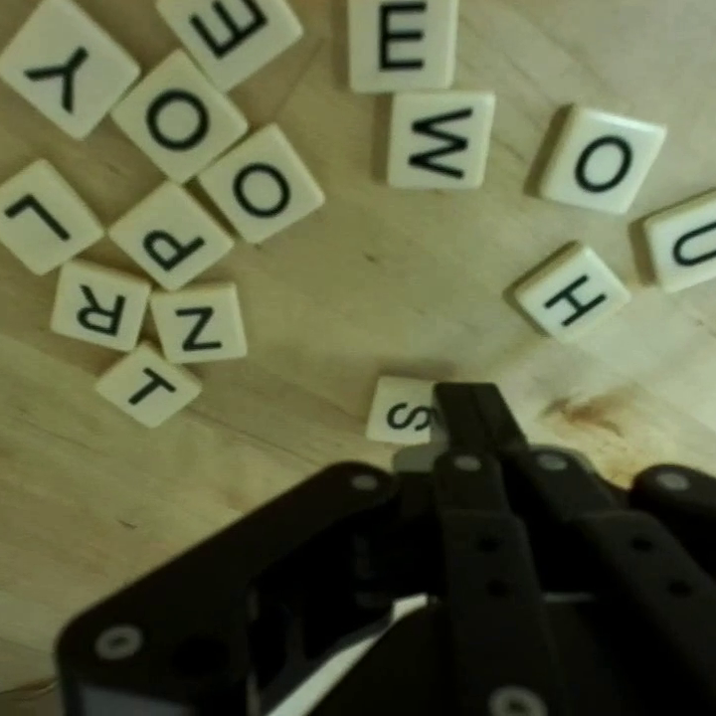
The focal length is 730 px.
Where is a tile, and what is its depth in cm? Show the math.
Location: (610, 142)
Endpoints: (554, 150), (646, 173)
Size in pixels = sqrt((646 - 554)^2 + (173 - 150)^2) = 95 px
Physical size ≈ 1.9 cm
Depth = focal length * physical size / size in pixels = 730 * 1.9 / 95 = 14.6 cm
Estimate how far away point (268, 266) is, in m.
0.157
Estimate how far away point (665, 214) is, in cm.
15.0
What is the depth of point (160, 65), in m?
0.128
